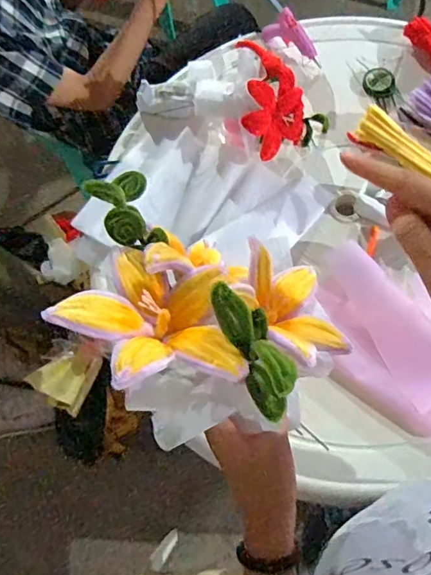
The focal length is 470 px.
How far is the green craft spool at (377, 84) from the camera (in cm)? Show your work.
Edge pixels: (361, 84), (395, 84)
Actual size ≈ 6.4 cm
Apparent size = 395 − 361 = 34 px
Depth = focal length × actual size ÷ apparent size = 470 × 6.4 ÷ 34 = 88.5 cm
